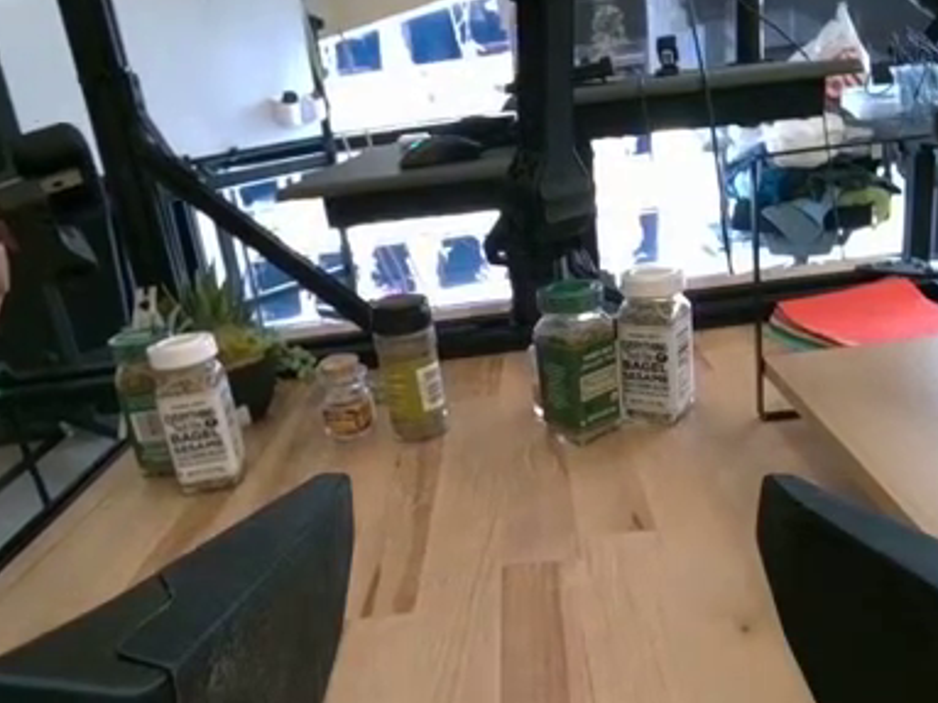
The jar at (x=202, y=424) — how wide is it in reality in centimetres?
4.8

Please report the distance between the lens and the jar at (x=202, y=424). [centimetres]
55.3

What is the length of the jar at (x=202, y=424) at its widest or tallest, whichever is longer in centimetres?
11.1

